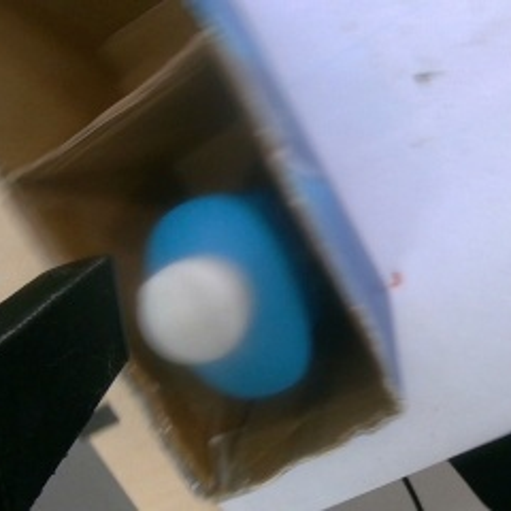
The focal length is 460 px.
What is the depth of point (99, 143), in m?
0.18
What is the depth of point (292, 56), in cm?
30.4
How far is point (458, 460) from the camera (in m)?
0.48
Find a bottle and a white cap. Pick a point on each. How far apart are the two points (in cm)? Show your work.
Bottle: pixel (224, 307), depth ≈ 14.0 cm
White cap: pixel (196, 292), depth ≈ 13.8 cm
Difference across the image ≈ 0.9 cm
Depth difference = 14.0 − 13.8 = 0.2 cm
Distance = √(difference across the image² + depth difference²) = √(0.9² + 0.2²) = 0.9 cm
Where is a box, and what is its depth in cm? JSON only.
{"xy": [124, 113], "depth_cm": 16.2}
